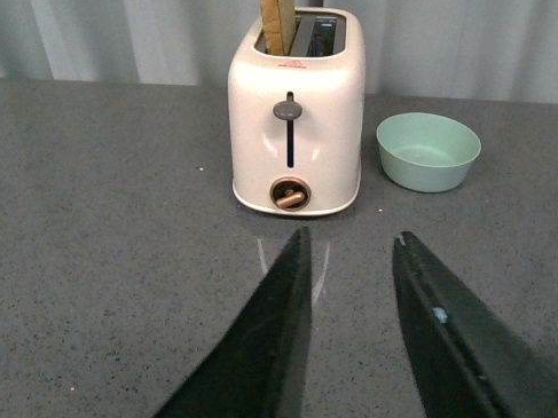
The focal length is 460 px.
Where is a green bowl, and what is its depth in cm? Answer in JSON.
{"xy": [429, 151], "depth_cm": 58.3}
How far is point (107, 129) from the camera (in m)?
0.635
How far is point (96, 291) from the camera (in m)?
0.390
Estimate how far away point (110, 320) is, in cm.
36.6
